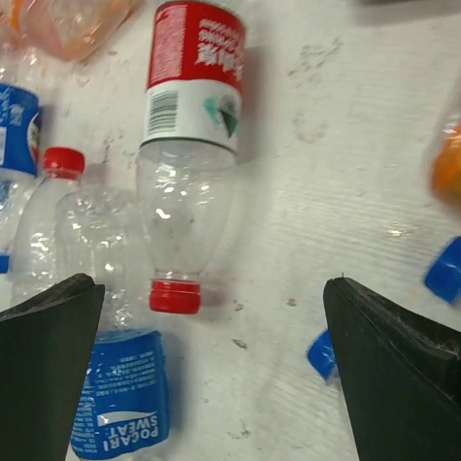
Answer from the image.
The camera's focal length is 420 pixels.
- From the bottle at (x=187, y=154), is the gripper toward the right or left edge of the image?
= right
- Would the fingers be to the left of the red cap at (x=176, y=293) in this picture?
= No.
- Is the red cap at (x=176, y=293) down or up from the bottle as it appears in the image?
= down
- Would 0.2 metres of travel straight ahead put the fingertips short of the bottle?
= No.
